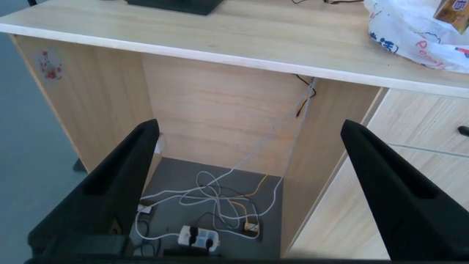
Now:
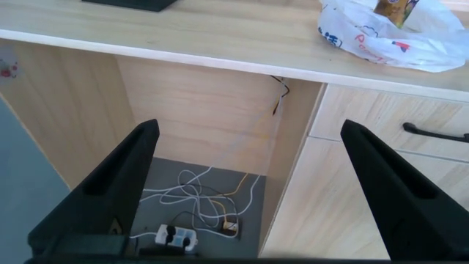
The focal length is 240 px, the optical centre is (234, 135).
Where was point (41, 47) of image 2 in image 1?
[81, 48]
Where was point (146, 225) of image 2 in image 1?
[167, 226]
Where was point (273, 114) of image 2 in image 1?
[297, 116]
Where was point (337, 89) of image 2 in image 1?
[398, 94]
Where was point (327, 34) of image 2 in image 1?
[382, 39]
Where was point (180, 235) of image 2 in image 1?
[203, 236]
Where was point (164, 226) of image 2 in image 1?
[187, 227]
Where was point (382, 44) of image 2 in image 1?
[445, 50]
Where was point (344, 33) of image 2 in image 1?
[402, 39]
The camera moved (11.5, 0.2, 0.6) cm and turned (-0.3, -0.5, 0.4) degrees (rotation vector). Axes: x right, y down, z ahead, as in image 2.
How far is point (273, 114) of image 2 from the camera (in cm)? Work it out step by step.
Same point in image 1: (297, 116)
Lens distortion: small
Without the rotation = (297, 116) rotated by (0.3, 0.5, -0.4) degrees = (299, 114)
Shift in x = 299 - 273 = 26 px
Pixels from centre = 299 - 234 = 65 px
Depth = (focal length · move right - pixels from centre · move ahead) / shift = (240 · 11.5 - 65 · 0.6) / 26 = (2760 - 39) / 26 = 2721 / 26 = 104.7 cm
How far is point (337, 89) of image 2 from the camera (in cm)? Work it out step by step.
Same point in image 1: (398, 94)
Lens distortion: small
Without the rotation = (398, 94) rotated by (0.3, 0.5, -0.4) degrees = (401, 91)
Shift in x = 401 - 337 = 64 px
Pixels from centre = 401 - 234 = 167 px
Depth = (focal length · move right - pixels from centre · move ahead) / shift = (240 · 11.5 - 167 · 0.6) / 64 = (2760 - 100.2) / 64 = 2659.8 / 64 = 41.6 cm
